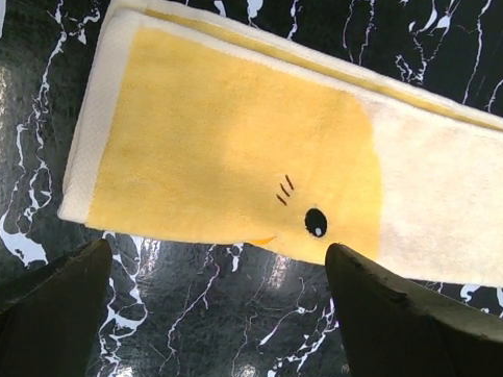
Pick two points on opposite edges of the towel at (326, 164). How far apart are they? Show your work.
Physical span ≈ 12.2 cm
Endpoints: (302, 260), (351, 65)
Span in the image = √((351 - 302)² + (260 - 65)²) = 201 px
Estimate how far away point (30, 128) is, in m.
0.21
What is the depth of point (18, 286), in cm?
9.8
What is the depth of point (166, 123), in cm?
20.8
